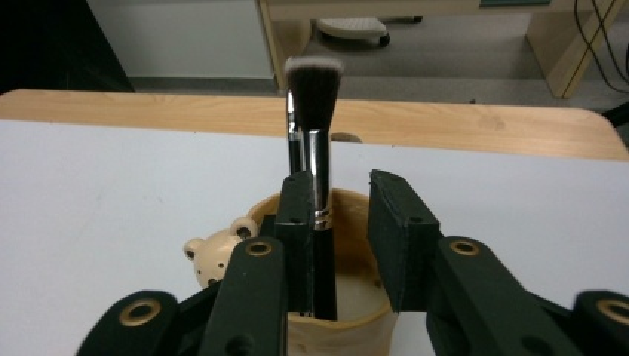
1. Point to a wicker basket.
Not found
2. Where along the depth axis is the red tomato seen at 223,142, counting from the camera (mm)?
Not in the image
